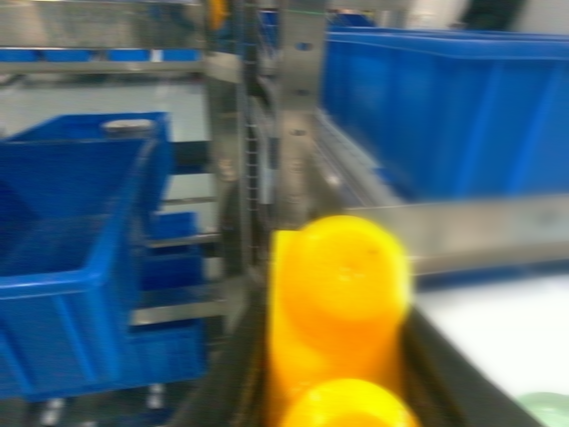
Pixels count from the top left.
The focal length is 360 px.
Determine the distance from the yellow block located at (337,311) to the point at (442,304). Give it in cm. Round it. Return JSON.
{"estimate_cm": 49}
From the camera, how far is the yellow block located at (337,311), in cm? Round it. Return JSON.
{"estimate_cm": 7}
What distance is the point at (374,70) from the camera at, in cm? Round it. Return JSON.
{"estimate_cm": 52}
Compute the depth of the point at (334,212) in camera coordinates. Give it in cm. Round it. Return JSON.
{"estimate_cm": 41}
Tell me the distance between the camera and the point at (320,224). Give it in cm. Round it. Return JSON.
{"estimate_cm": 8}
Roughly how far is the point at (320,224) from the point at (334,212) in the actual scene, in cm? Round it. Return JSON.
{"estimate_cm": 33}
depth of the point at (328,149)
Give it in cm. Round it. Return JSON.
{"estimate_cm": 65}
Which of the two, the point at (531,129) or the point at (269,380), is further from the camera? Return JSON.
{"estimate": "point at (531,129)"}
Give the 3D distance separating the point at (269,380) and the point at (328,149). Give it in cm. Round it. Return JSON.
{"estimate_cm": 60}
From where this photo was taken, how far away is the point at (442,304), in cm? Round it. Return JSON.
{"estimate_cm": 50}
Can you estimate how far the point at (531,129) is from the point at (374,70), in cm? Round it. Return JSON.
{"estimate_cm": 23}
